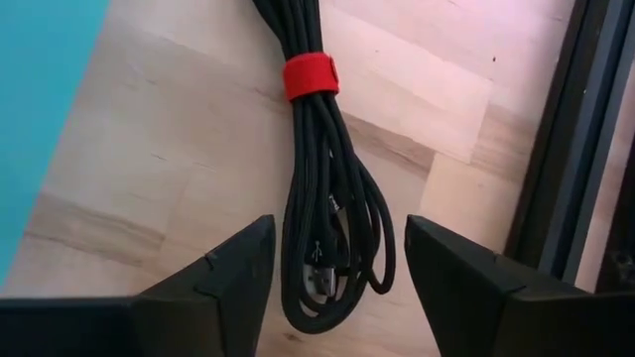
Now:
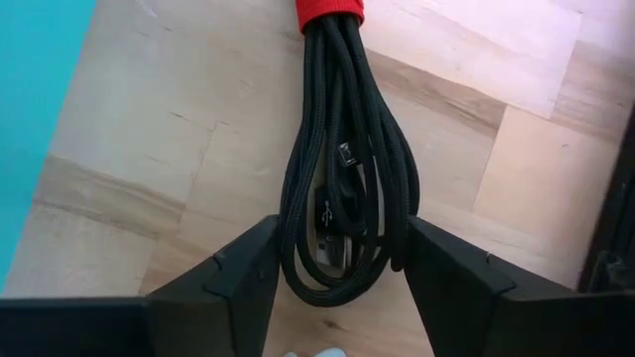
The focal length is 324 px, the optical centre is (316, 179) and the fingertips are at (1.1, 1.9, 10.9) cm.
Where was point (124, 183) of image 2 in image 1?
[108, 217]
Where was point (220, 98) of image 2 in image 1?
[199, 144]
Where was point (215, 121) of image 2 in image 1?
[194, 163]
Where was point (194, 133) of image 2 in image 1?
[174, 173]
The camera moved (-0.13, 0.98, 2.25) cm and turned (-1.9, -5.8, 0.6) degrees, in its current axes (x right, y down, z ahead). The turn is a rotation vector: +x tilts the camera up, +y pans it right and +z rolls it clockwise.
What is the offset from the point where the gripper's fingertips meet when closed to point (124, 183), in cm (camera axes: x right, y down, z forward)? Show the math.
Match in image 1: (108, 217)
Lens distortion: small
Corrected for the turn = (108, 217) rotated by (1.9, 5.8, -0.6) degrees = (153, 206)
Shift in x = 153 - 124 = 29 px
Pixels from centre = 153 - 316 = -163 px
Depth = (focal length · move right - pixels from centre · move ahead) / shift = (324 · (-0.13) - (-163) · 2.25) / 29 = (-42.12 - (-366.75)) / 29 = 324.63 / 29 = 11.2 cm
Right of the camera = (x - centre x) · depth / focal length = (124 - 316) · 11.2 / 324 = -6.6 cm
Down from the camera = (y - centre y) · depth / focal length = (183 - 179) · 11.2 / 324 = 0.1 cm
Offset = (right, down, depth) - fingertips = (-6.6, 0.1, 11.2) - (1.1, 1.9, 10.9) = (-7.7, -1.8, 0.3) cm
If I closed now, would that point be between the fingertips? no
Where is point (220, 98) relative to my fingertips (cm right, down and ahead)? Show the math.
Match in image 1: (199, 144)
Lens distortion: small
Corrected for the turn = (199, 144) rotated by (1.9, 5.8, -0.6) degrees = (234, 135)
Shift in y = 135 - 98 = 37 px
Pixels from centre = 135 - 179 = -44 px
Depth = (focal length · move down - pixels from centre · move ahead) / shift = (324 · 0.98 - (-44) · 2.25) / 37 = (317.52 - (-99)) / 37 = 416.52 / 37 = 11.3 cm
Right of the camera = (x - centre x) · depth / focal length = (220 - 316) · 11.3 / 324 = -3.3 cm
Down from the camera = (y - centre y) · depth / focal length = (98 - 179) · 11.3 / 324 = -2.8 cm
Offset = (right, down, depth) - fingertips = (-3.3, -2.8, 11.3) - (1.1, 1.9, 10.9) = (-4.4, -4.7, 0.4) cm
If I closed now, would that point be between the fingertips? no
